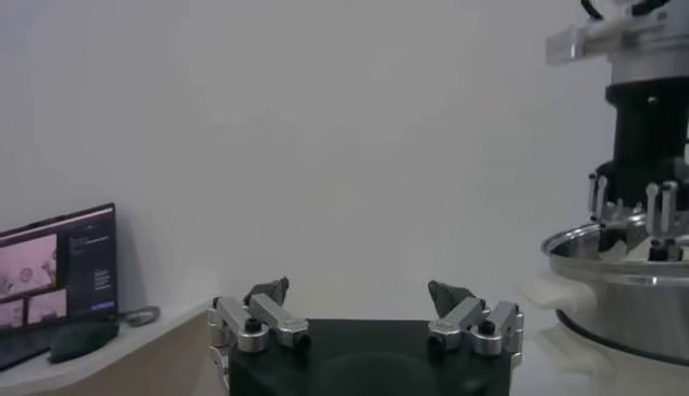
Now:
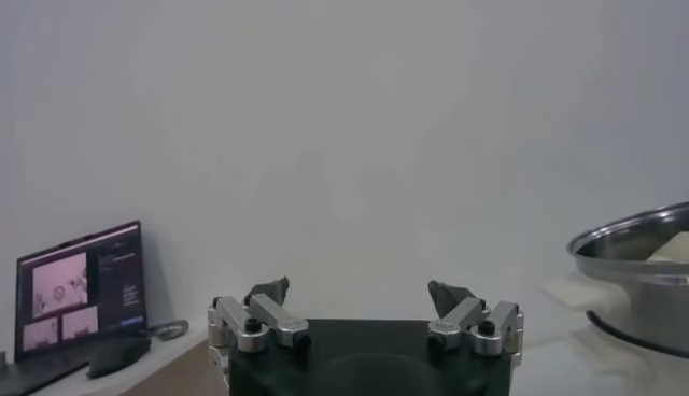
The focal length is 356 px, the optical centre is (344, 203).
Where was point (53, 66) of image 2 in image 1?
[27, 37]
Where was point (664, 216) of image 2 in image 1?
[637, 220]
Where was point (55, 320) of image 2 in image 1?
[21, 302]
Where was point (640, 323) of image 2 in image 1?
[605, 322]
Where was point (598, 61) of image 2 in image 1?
[582, 65]
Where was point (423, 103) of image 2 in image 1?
[409, 98]
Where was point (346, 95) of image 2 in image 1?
[332, 85]
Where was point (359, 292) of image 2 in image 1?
[336, 284]
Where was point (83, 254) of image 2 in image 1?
[53, 235]
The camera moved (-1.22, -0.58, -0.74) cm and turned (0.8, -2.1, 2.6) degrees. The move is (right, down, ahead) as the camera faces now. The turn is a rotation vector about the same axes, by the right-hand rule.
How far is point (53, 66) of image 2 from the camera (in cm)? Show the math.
Match in image 1: (27, 37)
Lens distortion: small
Without the rotation = (27, 37) rotated by (-0.8, 2.1, -2.6) degrees = (45, 62)
Disparity in x = 45 − 53 = -8 px, too small to triangulate
Depth by eye ≈ 93.1 cm
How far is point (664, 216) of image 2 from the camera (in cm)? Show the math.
Match in image 1: (637, 220)
Lens distortion: small
Without the rotation = (637, 220) rotated by (-0.8, 2.1, -2.6) degrees = (660, 212)
Disparity in x = 660 − 664 = -4 px, too small to triangulate
Depth by eye ≈ 44.0 cm
